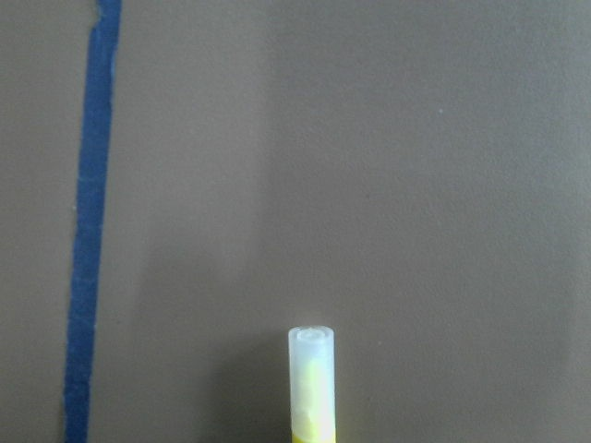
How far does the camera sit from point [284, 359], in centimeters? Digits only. 15.7
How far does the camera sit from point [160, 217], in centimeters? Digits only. 15.2
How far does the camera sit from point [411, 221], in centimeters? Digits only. 15.2
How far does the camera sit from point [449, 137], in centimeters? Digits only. 14.9
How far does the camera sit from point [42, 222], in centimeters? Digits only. 15.2
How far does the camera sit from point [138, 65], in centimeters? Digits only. 14.6
